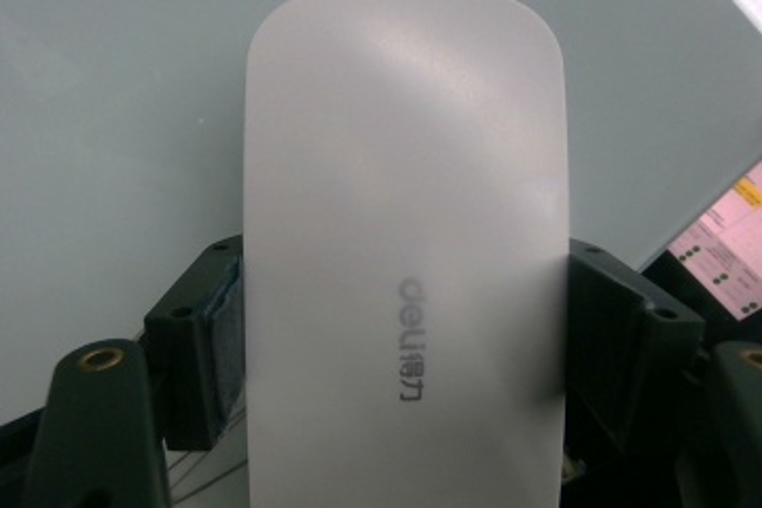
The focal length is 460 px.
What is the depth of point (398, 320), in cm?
8.8
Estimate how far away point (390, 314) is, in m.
0.088
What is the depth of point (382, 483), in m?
0.088
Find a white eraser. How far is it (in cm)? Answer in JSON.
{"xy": [403, 255], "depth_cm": 8.8}
